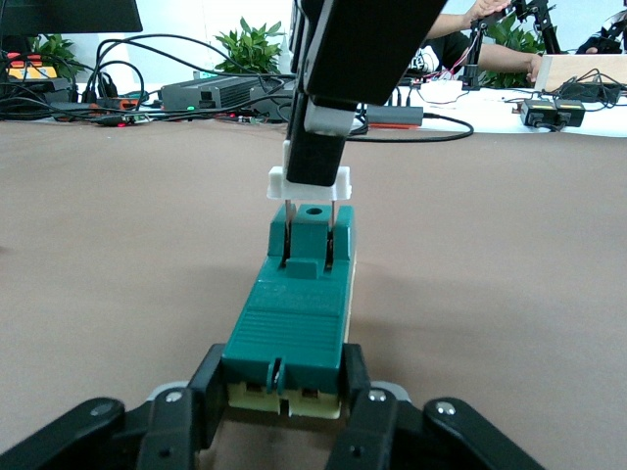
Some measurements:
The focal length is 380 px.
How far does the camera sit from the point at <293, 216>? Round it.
20 cm
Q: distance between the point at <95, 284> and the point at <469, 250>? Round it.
24 cm
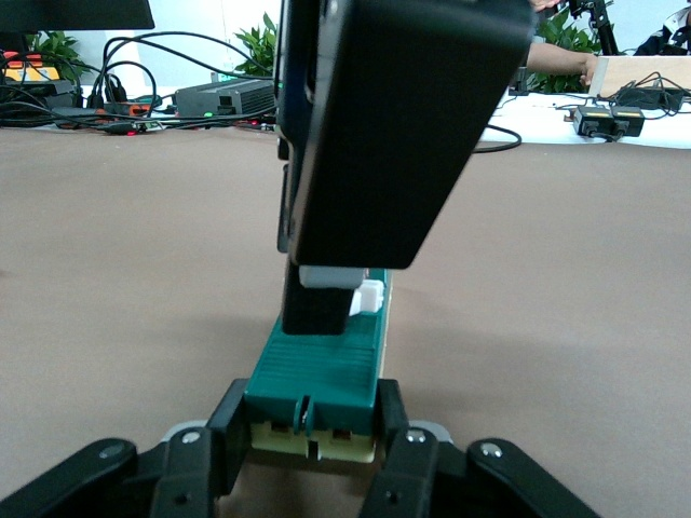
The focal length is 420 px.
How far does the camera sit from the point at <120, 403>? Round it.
17 cm
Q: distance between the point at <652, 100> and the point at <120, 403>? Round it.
109 cm
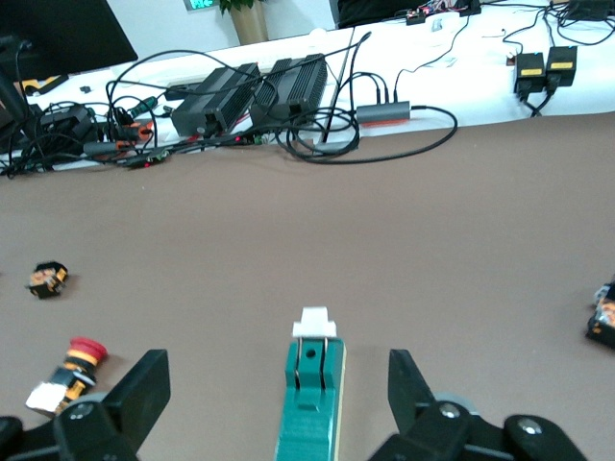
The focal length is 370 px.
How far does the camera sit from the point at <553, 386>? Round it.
30 cm
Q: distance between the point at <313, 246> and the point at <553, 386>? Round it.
28 cm
